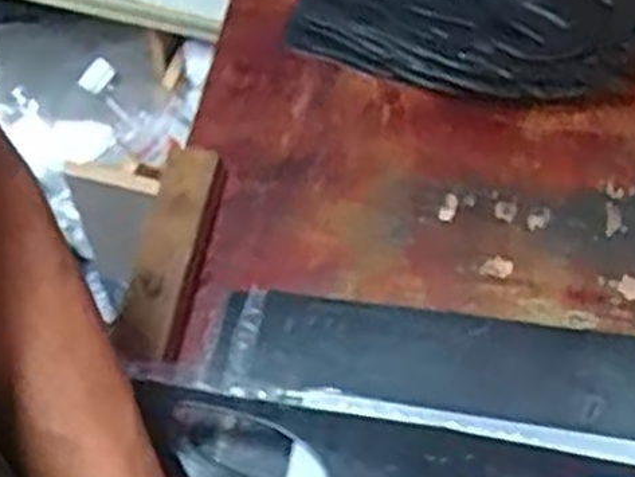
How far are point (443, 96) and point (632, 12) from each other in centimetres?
15.2

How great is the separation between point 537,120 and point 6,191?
1.321 feet

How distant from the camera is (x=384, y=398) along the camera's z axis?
563mm

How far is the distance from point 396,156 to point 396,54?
0.248ft

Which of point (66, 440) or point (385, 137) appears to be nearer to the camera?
point (66, 440)

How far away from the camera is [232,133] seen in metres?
0.73

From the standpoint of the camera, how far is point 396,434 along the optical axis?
55.2cm

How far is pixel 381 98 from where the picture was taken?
0.74 m

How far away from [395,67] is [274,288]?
0.20m

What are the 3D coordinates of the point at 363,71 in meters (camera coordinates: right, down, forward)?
(0.033, -0.118, 0.744)

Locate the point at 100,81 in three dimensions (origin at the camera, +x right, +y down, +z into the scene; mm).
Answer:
(-198, -142, 976)

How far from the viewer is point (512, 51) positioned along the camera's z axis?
724 mm

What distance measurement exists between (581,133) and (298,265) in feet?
0.72

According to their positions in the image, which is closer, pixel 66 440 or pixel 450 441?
pixel 66 440

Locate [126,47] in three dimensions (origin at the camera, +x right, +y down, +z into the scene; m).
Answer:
(-0.189, -0.189, 1.065)

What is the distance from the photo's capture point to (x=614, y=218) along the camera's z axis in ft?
2.20

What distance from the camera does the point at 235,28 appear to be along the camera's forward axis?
2.560 ft

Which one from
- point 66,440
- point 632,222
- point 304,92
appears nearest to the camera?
point 66,440

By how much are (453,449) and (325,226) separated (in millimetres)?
193

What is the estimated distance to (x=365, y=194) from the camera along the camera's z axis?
0.69 meters

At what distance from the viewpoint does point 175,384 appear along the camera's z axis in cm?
56.7

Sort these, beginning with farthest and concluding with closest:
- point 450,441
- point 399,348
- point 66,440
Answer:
1. point 399,348
2. point 450,441
3. point 66,440

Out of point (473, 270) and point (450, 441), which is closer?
point (450, 441)
